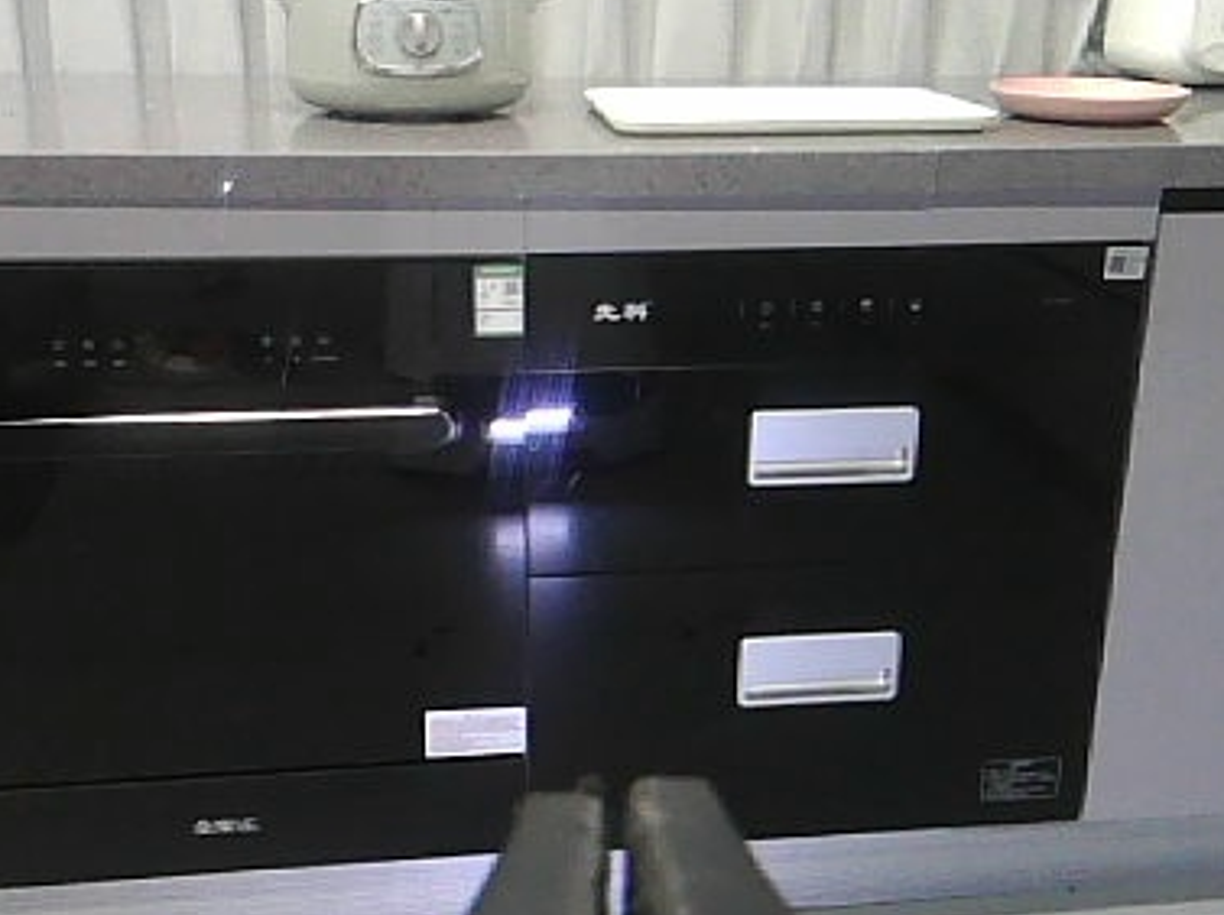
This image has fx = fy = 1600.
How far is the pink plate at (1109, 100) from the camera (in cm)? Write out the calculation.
True span ≈ 18.0 cm
Edge pixels: (998, 100), (1186, 100)
Apparent span = 1186 - 998 = 188 px
Depth = focal length * true span / apparent span = 1600 * 18.0 / 188 = 153.2 cm
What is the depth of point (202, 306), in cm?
138.4
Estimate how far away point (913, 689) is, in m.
1.63
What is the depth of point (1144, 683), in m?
1.66
